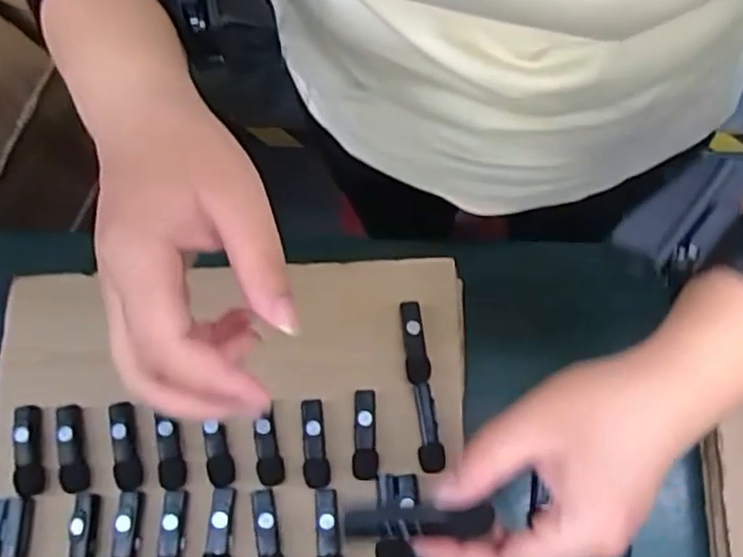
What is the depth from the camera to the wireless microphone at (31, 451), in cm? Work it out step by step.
Opposite edges: (26, 406), (30, 497)
True span across the line of sight ~ 6.7 cm
Span in pixels = sqrt((30 - 26)**2 + (497 - 406)**2) = 91 px
Focal length ~ 650 px
Depth = focal length * true span / span in pixels = 650 * 6.7 / 91 = 47.9 cm
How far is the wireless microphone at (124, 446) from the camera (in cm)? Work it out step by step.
Opposite edges: (118, 403), (130, 491)
True span across the line of sight ~ 6.5 cm
Span in pixels = sqrt((130 - 118)**2 + (491 - 403)**2) = 89 px
Depth = focal length * true span / span in pixels = 650 * 6.5 / 89 = 47.5 cm
